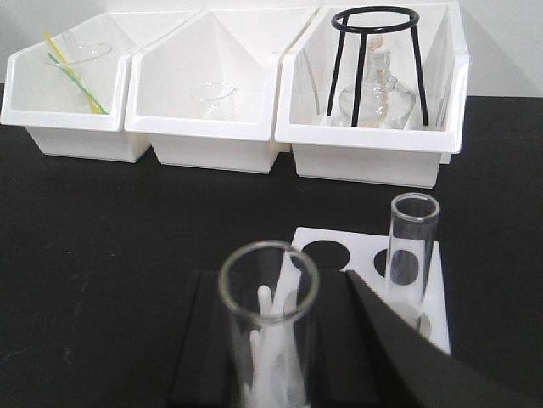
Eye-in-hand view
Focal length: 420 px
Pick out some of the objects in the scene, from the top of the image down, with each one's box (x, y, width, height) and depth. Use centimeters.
1. white plastic bin: [276, 3, 193, 185], 36.1 cm
2. white plastic bin: [125, 8, 191, 165], 56.9 cm
3. white plastic bin: [0, 10, 199, 152], 49.0 cm
4. clear glass beaker: [46, 31, 67, 83], 55.3 cm
5. clear glass flask: [339, 48, 77, 81], 42.4 cm

